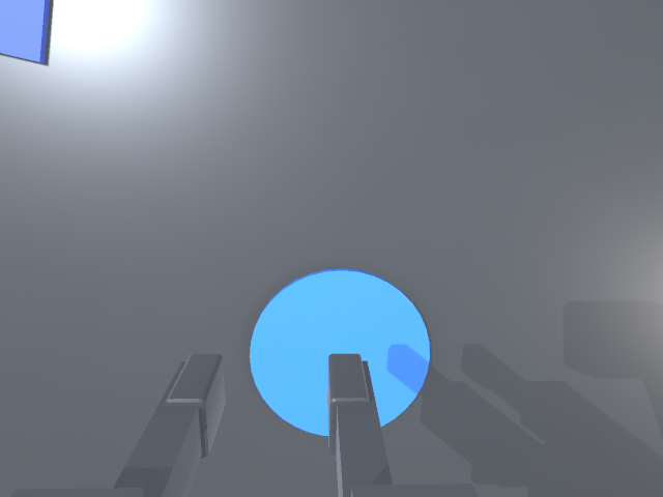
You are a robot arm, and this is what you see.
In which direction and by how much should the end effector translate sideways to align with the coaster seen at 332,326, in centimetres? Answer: right by 1.8
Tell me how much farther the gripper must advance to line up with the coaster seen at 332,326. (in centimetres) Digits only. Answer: 11.4
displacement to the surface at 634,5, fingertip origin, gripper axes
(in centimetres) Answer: right by 15.7, up by 11.3 and forward by 12.7
